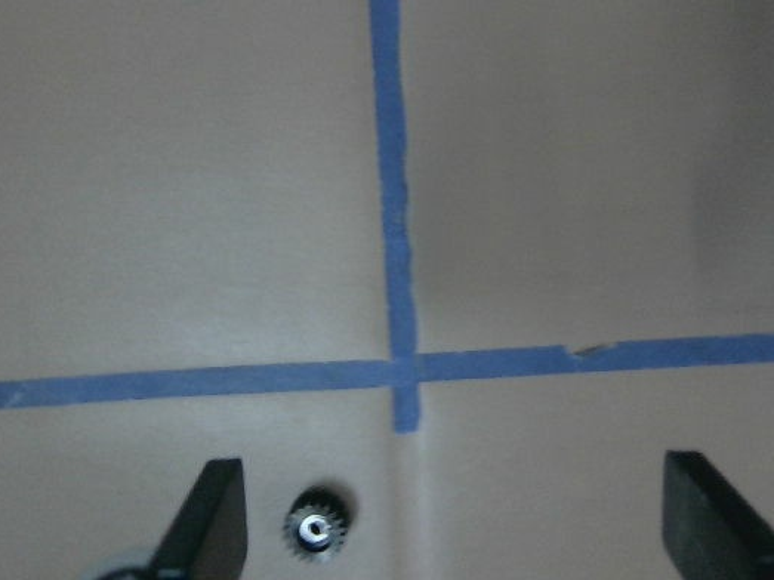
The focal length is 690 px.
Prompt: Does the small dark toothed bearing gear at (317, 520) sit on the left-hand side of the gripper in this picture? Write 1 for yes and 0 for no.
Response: 1

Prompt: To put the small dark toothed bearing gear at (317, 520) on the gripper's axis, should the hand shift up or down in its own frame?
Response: down

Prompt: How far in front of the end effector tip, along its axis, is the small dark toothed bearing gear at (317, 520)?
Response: about 7.7 cm

